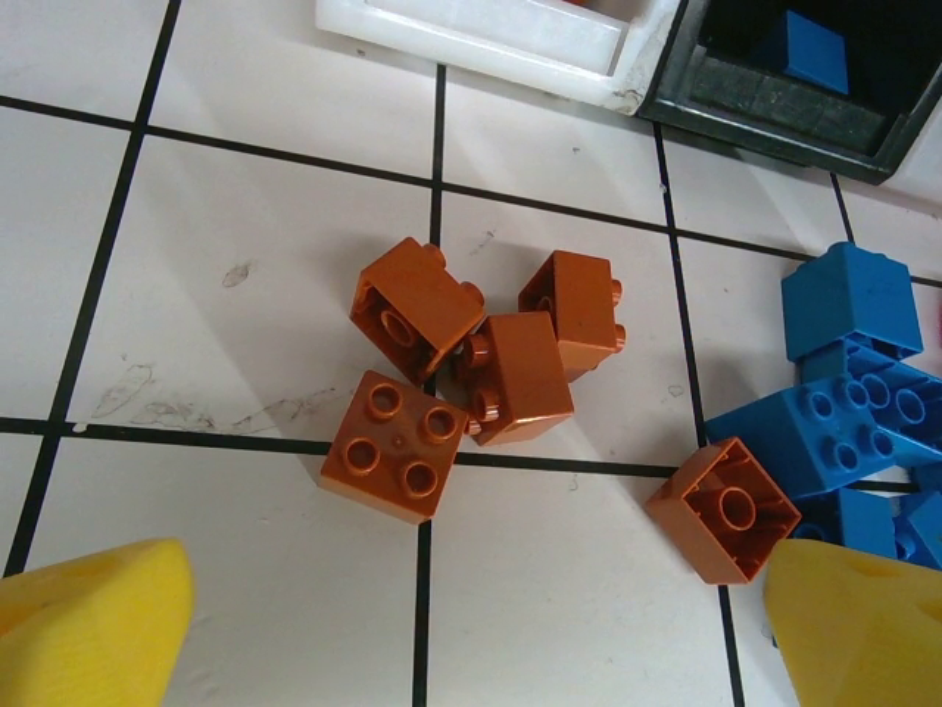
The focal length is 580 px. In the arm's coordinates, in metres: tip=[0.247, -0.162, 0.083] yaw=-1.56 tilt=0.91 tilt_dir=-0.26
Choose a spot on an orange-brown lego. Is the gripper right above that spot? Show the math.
Orange-brown lego: pixel (414, 310)
Going straight down, the gripper lands at: (387, 583)
Offset right in the picture ≈ -0.003 m
Offset up in the picture ≈ 0.068 m
Picture right, in the arm's axes = (cos(yaw), sin(yaw)) = (cos(-1.56), sin(-1.56)) = (0.011, -1.000)
Picture up, in the arm's axes = (-sin(yaw), cos(yaw)) = (1.000, 0.011)
Move = offset right * picture right + offset up * picture up = -0.003 * (0.011, -1.000) + 0.068 * (1.000, 0.011) = (0.068, 0.004) m
New position = tip + move = (0.247, -0.162) + (0.068, 0.004) = (0.315, -0.158) m
Distance to move = sqrt(0.068^2 + 0.004^2) = 0.068 m
Lined up (within 0.02 m)? 0.068 >= 0.02, so no
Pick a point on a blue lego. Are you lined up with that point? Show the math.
Blue lego: pixel (851, 293)
Going straight down, the gripper lands at: (387, 583)
Offset right in the picture ≈ 0.158 m
Offset up in the picture ≈ 0.098 m
Picture right, in the arm's axes = (cos(yaw), sin(yaw)) = (cos(-1.56), sin(-1.56)) = (0.011, -1.000)
Picture up, in the arm's axes = (-sin(yaw), cos(yaw)) = (1.000, 0.011)
Move = offset right * picture right + offset up * picture up = 0.158 * (0.011, -1.000) + 0.098 * (1.000, 0.011) = (0.100, -0.157) m
New position = tip + move = (0.247, -0.162) + (0.100, -0.157) = (0.347, -0.319) m
Distance to move = sqrt(0.100^2 + (-0.157)^2) = 0.186 m
Lined up (within 0.02 m)? 0.186 >= 0.02, so no
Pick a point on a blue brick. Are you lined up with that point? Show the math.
Blue brick: pixel (851, 519)
Going straight down, the gripper lands at: (387, 583)
Offset right in the picture ≈ 0.133 m
Offset up in the picture ≈ 0.018 m
Picture right, in the arm's axes = (cos(yaw), sin(yaw)) = (cos(-1.56), sin(-1.56)) = (0.011, -1.000)
Picture up, in the arm's axes = (-sin(yaw), cos(yaw)) = (1.000, 0.011)
Move = offset right * picture right + offset up * picture up = 0.133 * (0.011, -1.000) + 0.018 * (1.000, 0.011) = (0.019, -0.133) m
New position = tip + move = (0.247, -0.162) + (0.019, -0.133) = (0.266, -0.295) m
Distance to move = sqrt(0.019^2 + (-0.133)^2) = 0.134 m
Lined up (within 0.02 m)? 0.134 >= 0.02, so no
